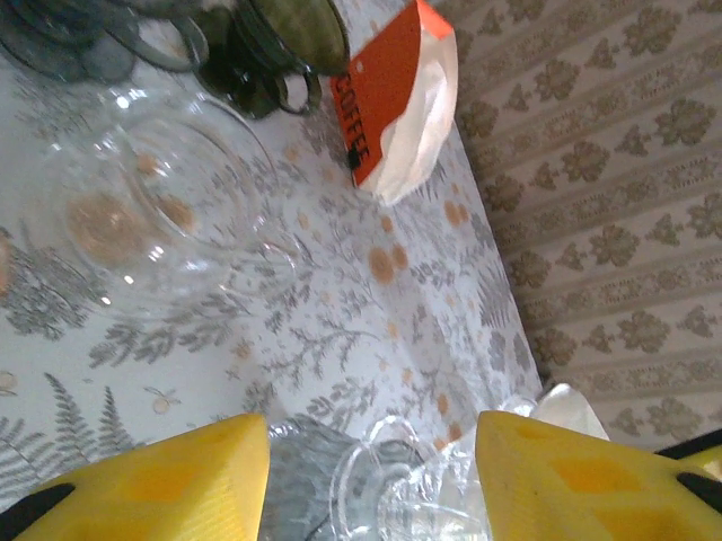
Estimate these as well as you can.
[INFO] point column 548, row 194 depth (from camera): 28.7 in
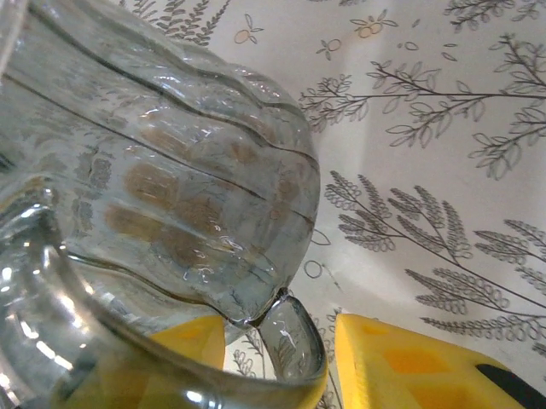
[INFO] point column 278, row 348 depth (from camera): 4.5 in
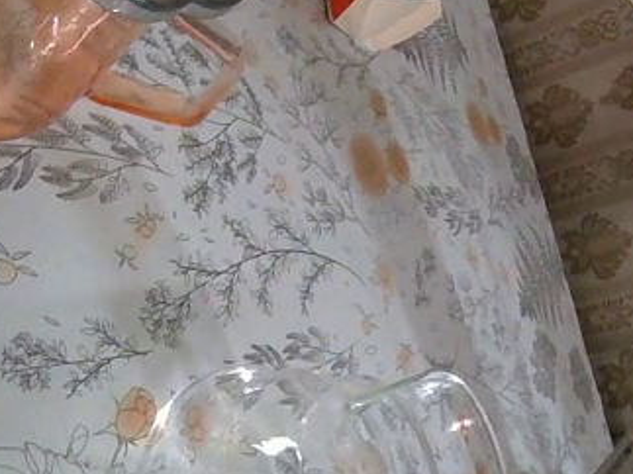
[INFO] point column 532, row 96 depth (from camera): 31.8 in
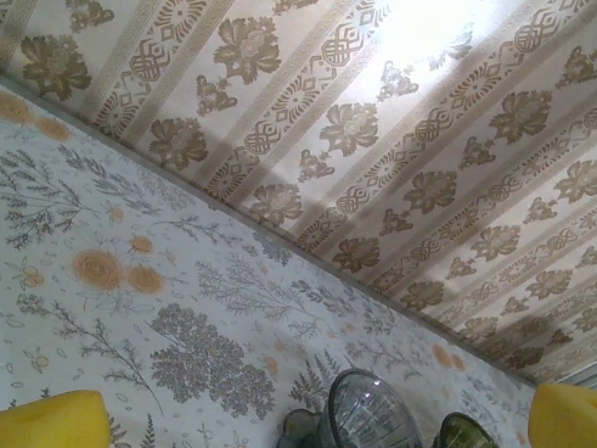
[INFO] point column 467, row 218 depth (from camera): 24.7 in
